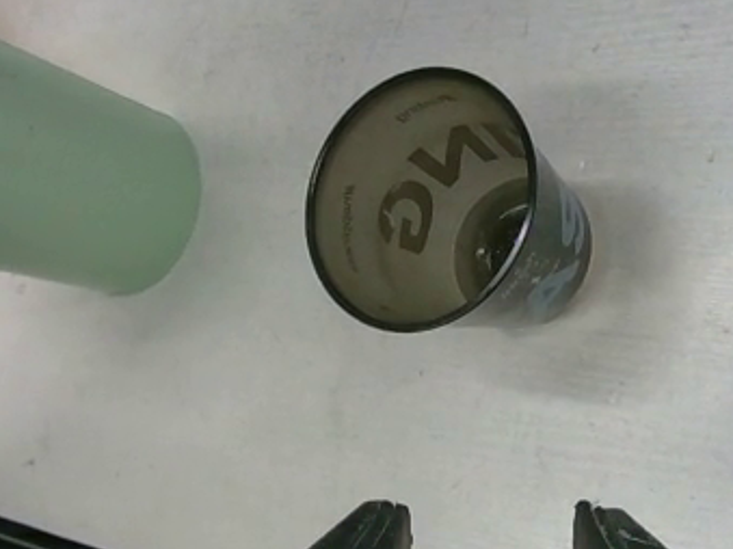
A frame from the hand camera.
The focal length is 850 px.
[request] How far does the hand need to go straight ahead to be even with the green cup at column 9, row 165?
[reply] 0.220 m
[request] Left/right offset of the green cup at column 9, row 165 with respect to the end effector?
[reply] left: 0.204 m
